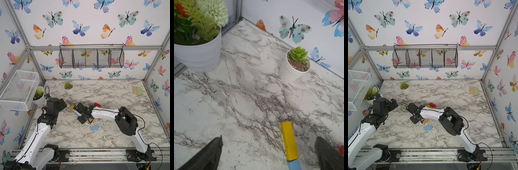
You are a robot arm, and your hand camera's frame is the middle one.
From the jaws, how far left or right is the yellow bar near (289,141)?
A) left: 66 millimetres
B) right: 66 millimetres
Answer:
B
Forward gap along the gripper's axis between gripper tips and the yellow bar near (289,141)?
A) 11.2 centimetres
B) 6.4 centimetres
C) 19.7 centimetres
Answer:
A
